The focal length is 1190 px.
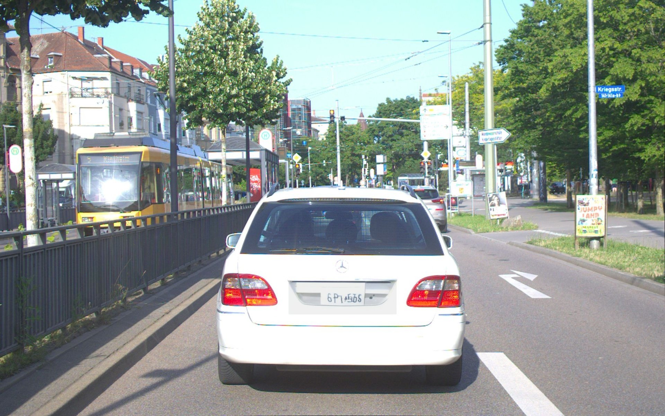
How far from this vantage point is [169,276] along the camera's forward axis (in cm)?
1558

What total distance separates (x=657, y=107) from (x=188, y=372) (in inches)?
1487

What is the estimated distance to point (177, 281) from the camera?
1624 centimetres

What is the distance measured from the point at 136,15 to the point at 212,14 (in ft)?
59.2

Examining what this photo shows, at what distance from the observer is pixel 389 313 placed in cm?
764

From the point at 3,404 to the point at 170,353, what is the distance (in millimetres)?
3155

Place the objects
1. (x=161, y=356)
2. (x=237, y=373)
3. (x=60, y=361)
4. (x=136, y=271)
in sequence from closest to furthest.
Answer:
1. (x=237, y=373)
2. (x=60, y=361)
3. (x=161, y=356)
4. (x=136, y=271)

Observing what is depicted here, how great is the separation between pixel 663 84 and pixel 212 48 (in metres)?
19.8

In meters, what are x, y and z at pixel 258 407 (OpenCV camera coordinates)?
(-0.48, 1.37, 8.01)

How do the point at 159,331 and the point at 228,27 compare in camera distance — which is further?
the point at 228,27

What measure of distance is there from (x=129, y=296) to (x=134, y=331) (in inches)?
70.7

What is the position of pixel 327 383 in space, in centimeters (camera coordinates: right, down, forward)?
(-2, 119, 796)

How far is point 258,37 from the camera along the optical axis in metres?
29.3

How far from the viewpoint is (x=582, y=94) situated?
1854 inches

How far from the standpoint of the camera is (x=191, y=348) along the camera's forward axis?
10881 millimetres

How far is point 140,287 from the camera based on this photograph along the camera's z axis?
44.5 ft

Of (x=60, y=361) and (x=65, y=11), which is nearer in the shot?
(x=60, y=361)

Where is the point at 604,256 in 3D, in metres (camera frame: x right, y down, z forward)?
(5.16, 0.97, 22.29)

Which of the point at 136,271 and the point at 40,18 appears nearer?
the point at 40,18

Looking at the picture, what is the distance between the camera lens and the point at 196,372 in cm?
951

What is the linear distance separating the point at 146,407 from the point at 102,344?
236 cm

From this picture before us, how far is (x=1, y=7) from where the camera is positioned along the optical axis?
11.0 m

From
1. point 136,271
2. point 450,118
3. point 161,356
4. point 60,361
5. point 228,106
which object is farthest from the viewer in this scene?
point 450,118
